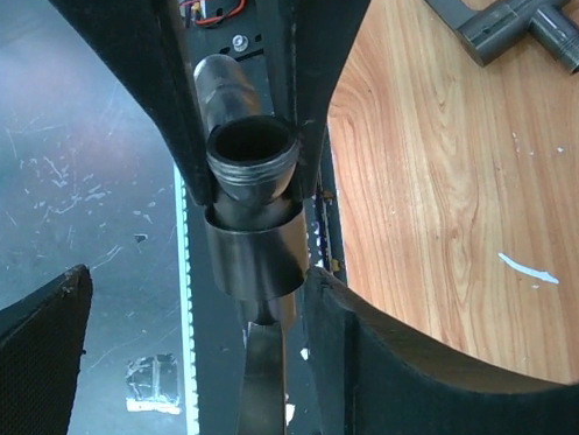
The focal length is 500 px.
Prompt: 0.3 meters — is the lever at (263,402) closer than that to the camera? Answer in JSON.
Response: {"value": true}

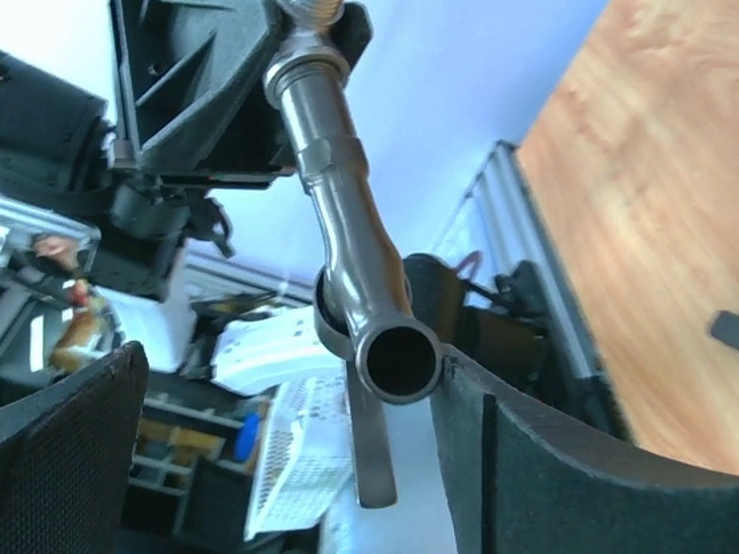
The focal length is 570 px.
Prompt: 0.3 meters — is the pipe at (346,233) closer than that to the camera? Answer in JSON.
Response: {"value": true}

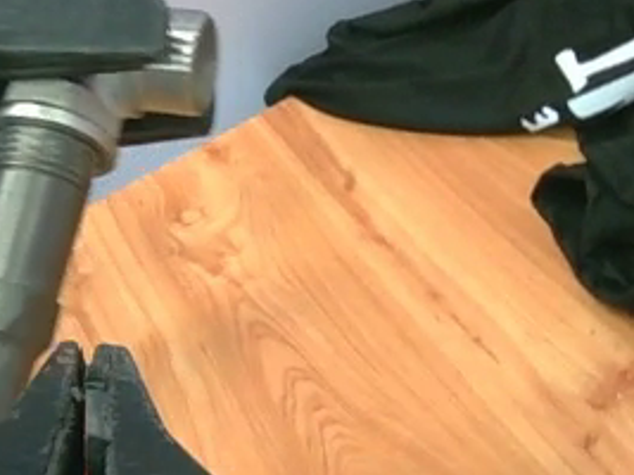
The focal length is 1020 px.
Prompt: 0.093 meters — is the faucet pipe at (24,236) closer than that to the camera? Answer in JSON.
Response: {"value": false}

